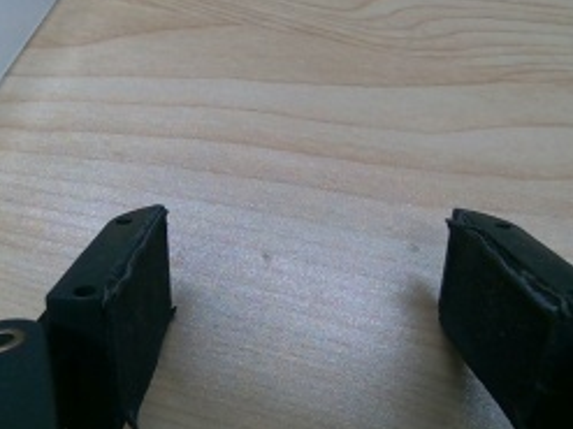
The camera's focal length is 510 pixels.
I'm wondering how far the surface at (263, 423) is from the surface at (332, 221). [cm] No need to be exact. roughly 5 centimetres
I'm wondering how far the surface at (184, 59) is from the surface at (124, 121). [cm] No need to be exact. roughly 3 centimetres
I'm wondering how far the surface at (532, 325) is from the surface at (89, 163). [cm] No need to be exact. roughly 10 centimetres
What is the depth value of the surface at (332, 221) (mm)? 120 millimetres or so.
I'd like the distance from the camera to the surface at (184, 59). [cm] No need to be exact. Maybe 14 centimetres.
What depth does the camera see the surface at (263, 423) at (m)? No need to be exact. About 0.10 metres from the camera.
